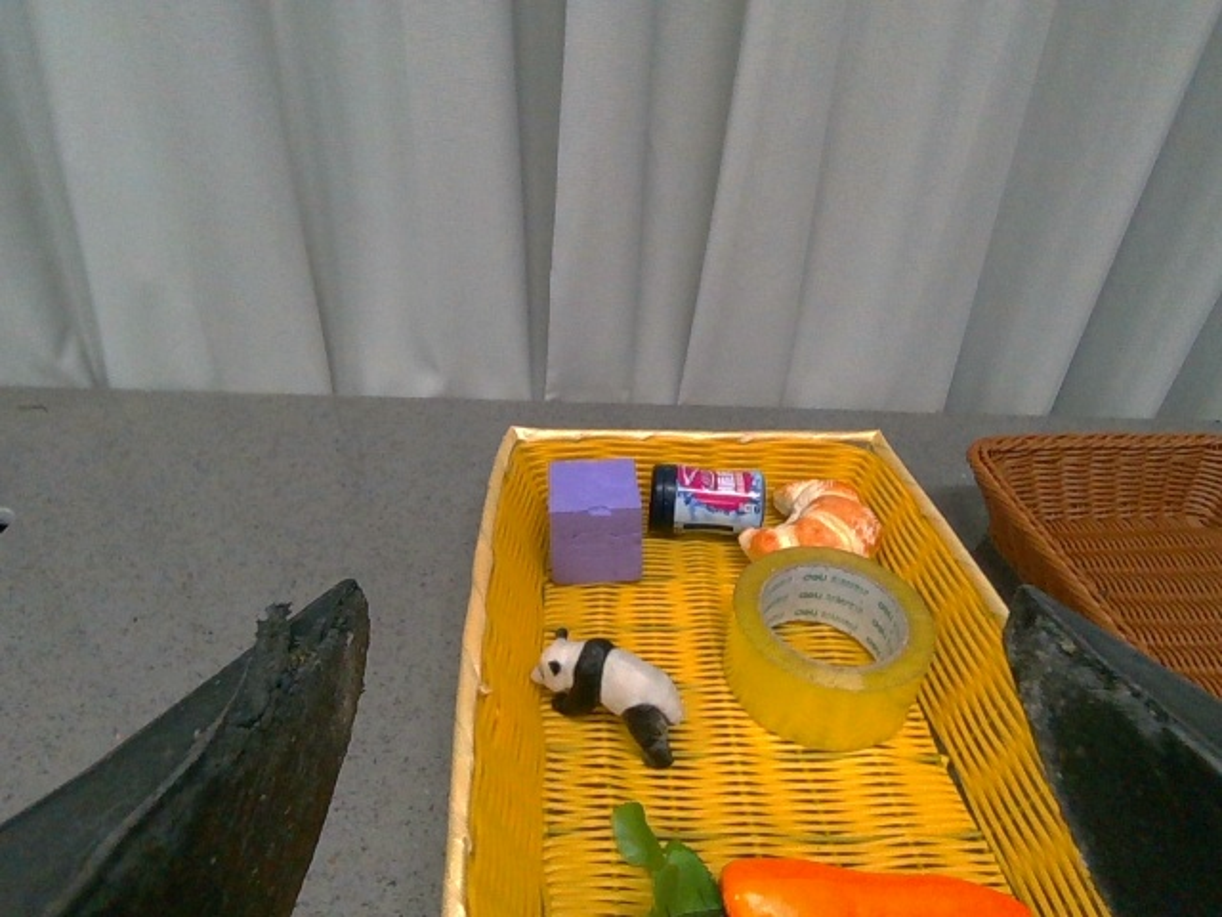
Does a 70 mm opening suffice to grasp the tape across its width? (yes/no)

No.

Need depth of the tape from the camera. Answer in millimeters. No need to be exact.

384

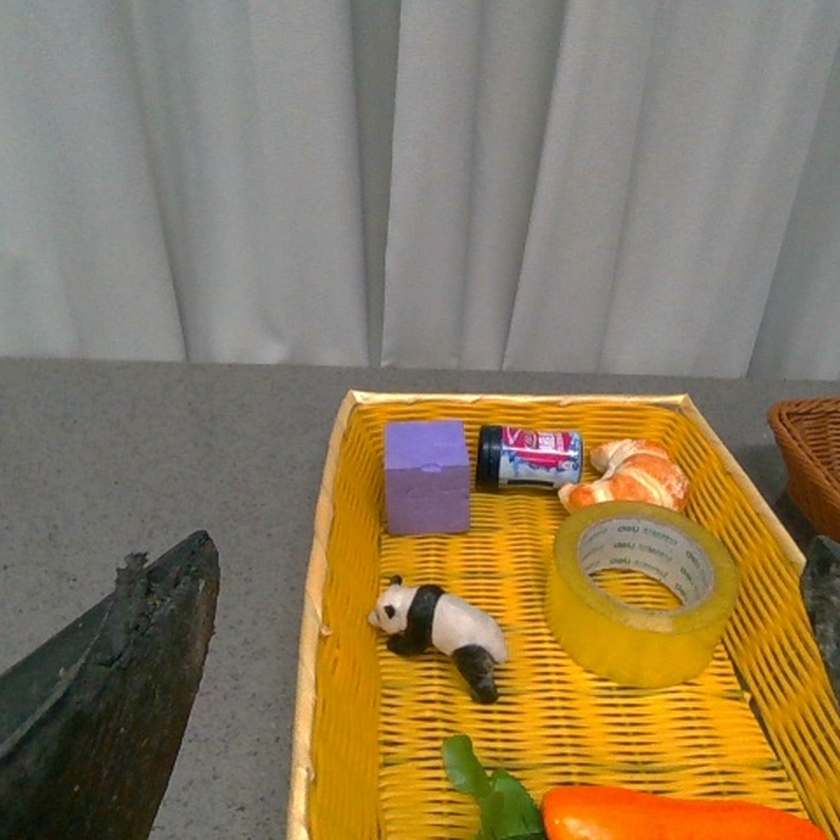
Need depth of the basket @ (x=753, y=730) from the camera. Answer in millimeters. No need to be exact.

382

